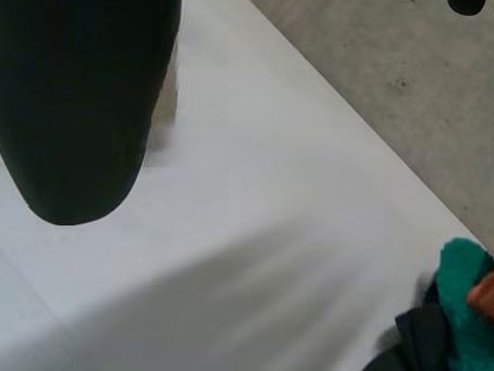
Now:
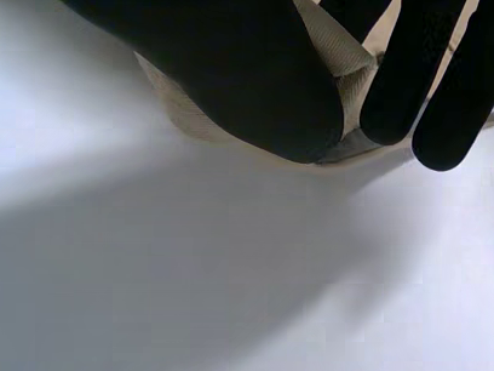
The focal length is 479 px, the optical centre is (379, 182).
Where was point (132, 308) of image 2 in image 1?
out of view
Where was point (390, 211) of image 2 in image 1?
[158, 230]
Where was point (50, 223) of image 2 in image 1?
out of view
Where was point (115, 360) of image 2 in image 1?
out of view
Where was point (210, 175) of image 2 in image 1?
out of view
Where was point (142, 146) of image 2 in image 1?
out of view
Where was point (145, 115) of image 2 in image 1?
out of view
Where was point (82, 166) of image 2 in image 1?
out of view
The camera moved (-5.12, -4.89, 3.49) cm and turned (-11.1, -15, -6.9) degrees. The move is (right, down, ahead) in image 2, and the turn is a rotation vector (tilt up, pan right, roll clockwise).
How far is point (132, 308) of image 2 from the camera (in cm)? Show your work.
Match in image 1: out of view, so can't triangulate
Depth ~ 13.5 cm
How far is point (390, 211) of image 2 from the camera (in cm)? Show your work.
Match in image 1: (158, 230)
Lens distortion: small
Without the rotation = (158, 230) rotated by (11.1, 15, 6.9) degrees = (298, 119)
Disparity in x = 298 - 390 = -92 px
Pixels from centre = 298 - 379 = -81 px
Depth = (focal length * move right - pixels from centre * move ahead) / disparity = (479 * (-5.12) - (-81) * 3.49) / (-92) = (-2452.48 - (-282.69)) / (-92) = -2169.79 / (-92) = 23.6 cm
